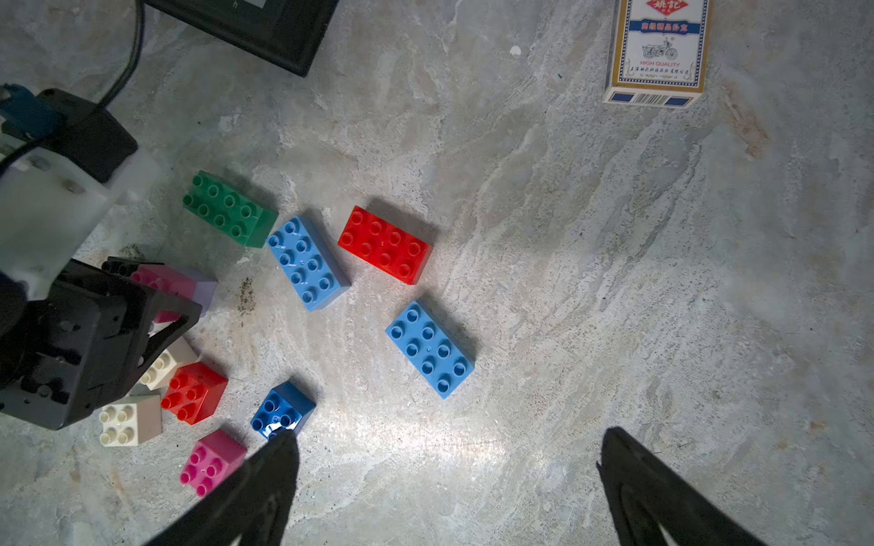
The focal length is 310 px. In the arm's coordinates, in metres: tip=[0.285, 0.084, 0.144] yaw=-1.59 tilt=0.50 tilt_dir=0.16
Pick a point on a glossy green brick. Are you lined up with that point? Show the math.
Glossy green brick: at (214, 199)
Going straight down, the gripper lands at: (463, 352)
Offset right in the image ≈ -0.197 m
Offset up in the image ≈ 0.104 m
Image right, in the arm's axes = (cos(yaw), sin(yaw)) = (cos(-1.59), sin(-1.59)) = (-0.019, -1.000)
Image up, in the arm's axes = (-sin(yaw), cos(yaw)) = (1.000, -0.019)
Move = offset right × image right + offset up × image up = -0.197 × (-0.019, -1.000) + 0.104 × (1.000, -0.019) = (0.108, 0.195) m
Target = tip + move = (0.285, 0.084) + (0.108, 0.195) = (0.393, 0.279) m
Distance to move = √(0.108² + 0.195²) = 0.223 m
Lined up (within 0.02 m)? 0.223 ≥ 0.02, so no
